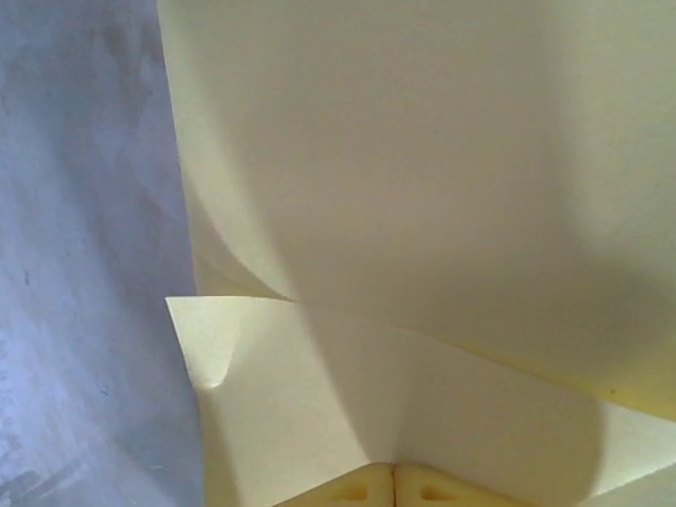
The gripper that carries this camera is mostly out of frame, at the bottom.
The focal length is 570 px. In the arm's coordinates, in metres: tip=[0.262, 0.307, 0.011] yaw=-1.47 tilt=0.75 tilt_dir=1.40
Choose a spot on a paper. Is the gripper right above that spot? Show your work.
Paper: pixel (490, 156)
Spot straight below the gripper: (399, 488)
Offset right in the image ≈ 0.015 m
Offset up in the image ≈ 0.055 m
Image right, in the arm's axes = (cos(yaw), sin(yaw)) = (cos(-1.47), sin(-1.47)) = (0.101, -0.995)
Image up, in the arm's axes = (-sin(yaw), cos(yaw)) = (0.995, 0.101)
Move = offset right * image right + offset up * image up = 0.015 * (0.101, -0.995) + 0.055 * (0.995, 0.101) = (0.056, -0.009) m
Goal = tip + move = (0.262, 0.307) + (0.056, -0.009) = (0.318, 0.298) m
Distance to move = sqrt(0.056^2 + (-0.009)^2) = 0.057 m
Lined up (within 0.02 m)? 0.057 >= 0.02, so no
